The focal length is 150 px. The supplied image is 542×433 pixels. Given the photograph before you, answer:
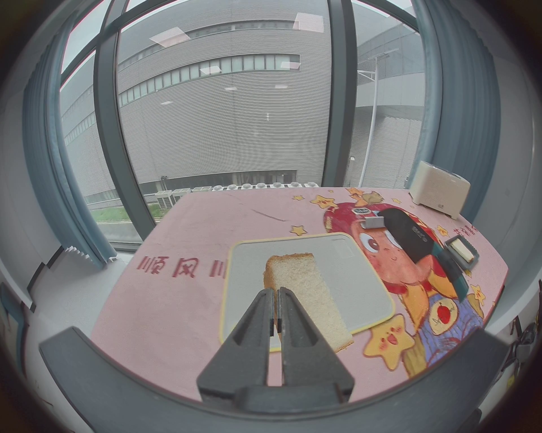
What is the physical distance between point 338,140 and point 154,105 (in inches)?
43.20

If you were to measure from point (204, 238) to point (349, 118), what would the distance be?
853 millimetres

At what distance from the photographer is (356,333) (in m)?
0.147

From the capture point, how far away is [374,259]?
25.3cm

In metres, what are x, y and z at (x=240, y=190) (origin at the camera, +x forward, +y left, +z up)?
(0.516, 0.109, 0.092)

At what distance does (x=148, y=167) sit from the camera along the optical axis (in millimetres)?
822

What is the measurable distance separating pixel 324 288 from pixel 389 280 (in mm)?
213

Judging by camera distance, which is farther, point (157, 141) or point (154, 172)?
point (154, 172)

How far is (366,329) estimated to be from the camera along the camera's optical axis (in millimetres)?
149

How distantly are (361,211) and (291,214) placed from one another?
0.699 ft

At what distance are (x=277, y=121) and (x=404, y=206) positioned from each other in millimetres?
729

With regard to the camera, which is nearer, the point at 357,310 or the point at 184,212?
the point at 357,310

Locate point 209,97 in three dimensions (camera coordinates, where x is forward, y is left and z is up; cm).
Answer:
(62.7, 32.8, 64.3)

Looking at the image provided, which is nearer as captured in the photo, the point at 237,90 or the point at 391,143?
the point at 237,90

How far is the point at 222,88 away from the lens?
60.6cm

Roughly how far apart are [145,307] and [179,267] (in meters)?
0.095

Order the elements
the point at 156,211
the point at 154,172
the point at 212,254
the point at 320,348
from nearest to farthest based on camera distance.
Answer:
the point at 320,348, the point at 212,254, the point at 154,172, the point at 156,211

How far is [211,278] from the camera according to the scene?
0.231 meters

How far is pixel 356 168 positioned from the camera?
0.863 meters

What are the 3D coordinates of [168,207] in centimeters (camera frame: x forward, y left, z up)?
(101.5, 79.6, 7.0)

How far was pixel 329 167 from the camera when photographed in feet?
2.791

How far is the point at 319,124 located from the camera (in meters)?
0.735

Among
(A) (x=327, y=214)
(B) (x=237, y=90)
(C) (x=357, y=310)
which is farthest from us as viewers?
(B) (x=237, y=90)
